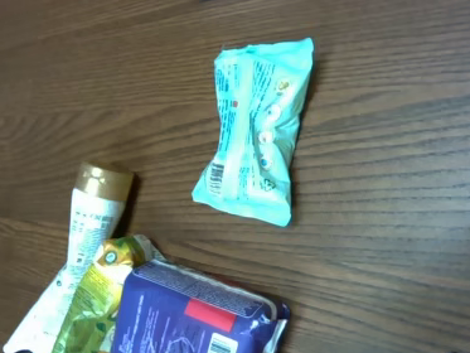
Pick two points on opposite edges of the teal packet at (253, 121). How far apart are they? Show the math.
Actual span: about 12.4 cm
Endpoints: (240, 215), (264, 44)
Span in pixels = sqrt((264 - 240)^2 + (215 - 44)^2) = 173 px
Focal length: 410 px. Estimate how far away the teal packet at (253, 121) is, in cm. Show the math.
Depth = focal length * actual span / span in pixels = 410 * 12.4 / 173 = 29.4 cm
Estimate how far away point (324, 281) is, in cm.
29.5
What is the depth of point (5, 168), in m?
0.496
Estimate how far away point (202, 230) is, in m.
0.349
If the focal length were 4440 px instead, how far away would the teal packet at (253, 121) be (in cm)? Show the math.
Depth = focal length * actual span / span in pixels = 4440 * 12.4 / 173 = 318.2 cm
